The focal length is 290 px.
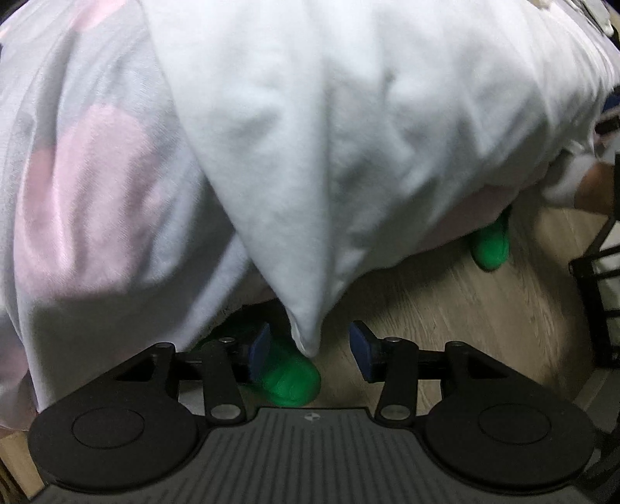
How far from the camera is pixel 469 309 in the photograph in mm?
659

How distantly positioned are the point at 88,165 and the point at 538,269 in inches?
38.43

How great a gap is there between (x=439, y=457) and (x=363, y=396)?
2.097 feet

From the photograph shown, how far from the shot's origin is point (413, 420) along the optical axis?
57 mm

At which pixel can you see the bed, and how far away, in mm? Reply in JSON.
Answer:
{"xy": [78, 194], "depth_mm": 79}

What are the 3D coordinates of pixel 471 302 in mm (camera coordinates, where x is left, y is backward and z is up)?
(-413, -663, -114)

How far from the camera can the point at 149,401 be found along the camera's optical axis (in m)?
0.057

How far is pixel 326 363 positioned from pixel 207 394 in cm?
60.1

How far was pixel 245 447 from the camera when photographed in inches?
1.90

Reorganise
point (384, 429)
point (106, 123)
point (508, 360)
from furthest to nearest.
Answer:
1. point (508, 360)
2. point (106, 123)
3. point (384, 429)

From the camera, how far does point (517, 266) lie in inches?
26.87

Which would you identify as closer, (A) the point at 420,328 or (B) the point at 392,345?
(B) the point at 392,345

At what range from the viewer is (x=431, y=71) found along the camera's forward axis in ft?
0.326

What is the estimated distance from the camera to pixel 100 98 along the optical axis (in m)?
0.081

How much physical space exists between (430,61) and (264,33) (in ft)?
0.236

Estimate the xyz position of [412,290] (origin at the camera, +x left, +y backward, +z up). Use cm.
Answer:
(-24.5, -67.2, -7.9)

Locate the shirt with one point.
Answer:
[328,155]

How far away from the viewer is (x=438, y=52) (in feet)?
0.319

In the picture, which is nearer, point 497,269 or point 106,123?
point 106,123
